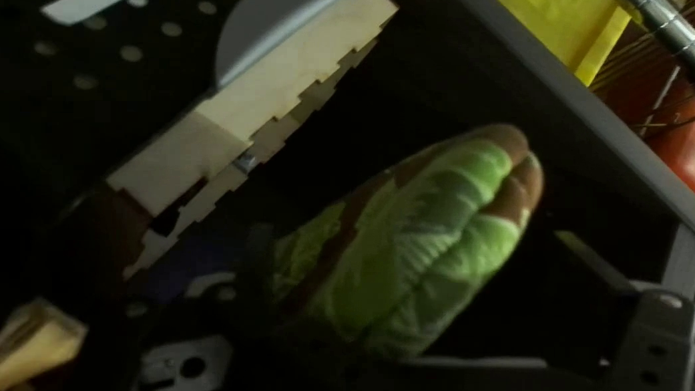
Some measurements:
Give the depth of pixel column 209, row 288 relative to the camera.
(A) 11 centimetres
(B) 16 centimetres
A
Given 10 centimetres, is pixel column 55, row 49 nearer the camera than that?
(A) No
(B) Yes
A
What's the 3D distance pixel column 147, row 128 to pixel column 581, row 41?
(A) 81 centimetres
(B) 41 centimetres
B
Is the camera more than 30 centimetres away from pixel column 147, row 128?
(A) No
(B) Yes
A
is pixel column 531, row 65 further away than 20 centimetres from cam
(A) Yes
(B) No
A
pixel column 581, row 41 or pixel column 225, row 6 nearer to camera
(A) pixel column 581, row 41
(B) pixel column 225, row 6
B
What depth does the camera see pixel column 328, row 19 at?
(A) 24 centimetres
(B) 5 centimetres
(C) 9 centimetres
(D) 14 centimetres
A
